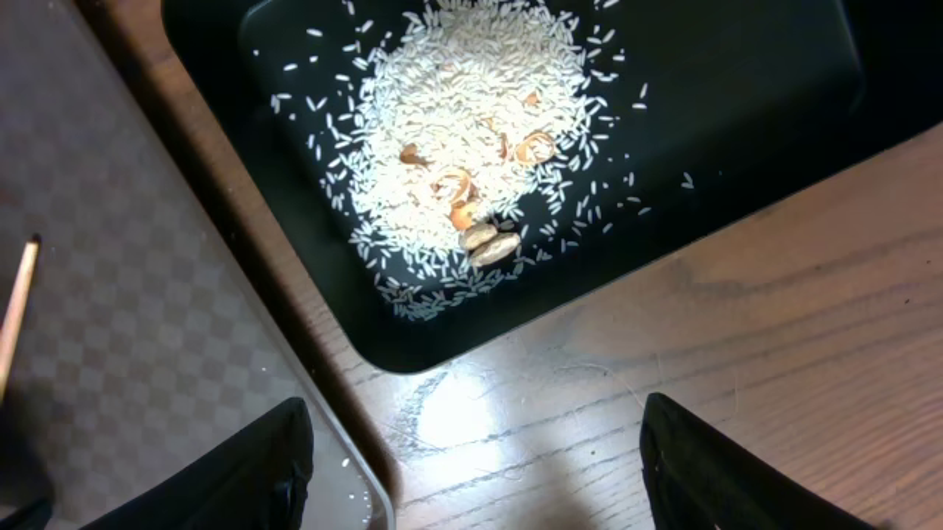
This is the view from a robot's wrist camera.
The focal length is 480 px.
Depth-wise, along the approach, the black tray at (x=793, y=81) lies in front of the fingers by 162 millimetres.
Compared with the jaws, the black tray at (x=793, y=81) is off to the right.
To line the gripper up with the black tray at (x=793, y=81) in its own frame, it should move 149 millimetres to the right and 57 millimetres up.
